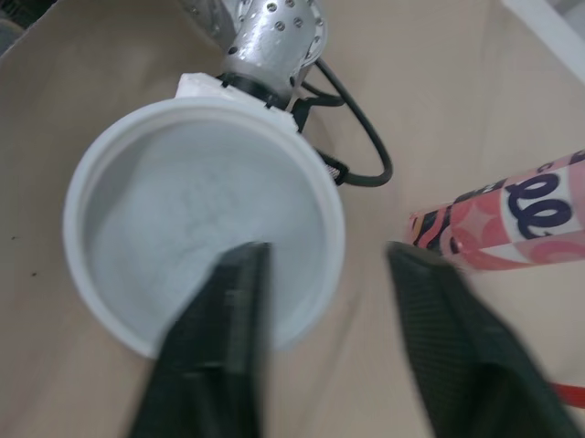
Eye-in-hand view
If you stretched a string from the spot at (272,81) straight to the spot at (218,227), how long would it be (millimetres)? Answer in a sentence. The distance separating the spot at (272,81) and the spot at (218,227) is roughly 138mm.
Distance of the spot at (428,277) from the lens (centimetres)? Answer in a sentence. The estimated depth of the spot at (428,277) from the camera is 7.7cm.
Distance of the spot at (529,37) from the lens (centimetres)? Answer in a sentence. Seen from the camera, the spot at (529,37) lies at a depth of 53.1cm.
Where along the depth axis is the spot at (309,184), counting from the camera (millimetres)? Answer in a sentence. The distance between the lens and the spot at (309,184) is 95mm.
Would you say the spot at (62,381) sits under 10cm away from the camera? No
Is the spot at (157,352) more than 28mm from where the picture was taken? Yes
